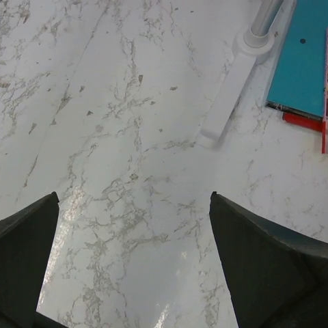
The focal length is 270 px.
**Question:** Which way is the teal book seen at 302,61, left or right of the gripper jaws?
**Answer:** right

**Question:** Approach-axis distance from fingertips to the teal book seen at 302,61, please.
**Answer:** 28.6 centimeters

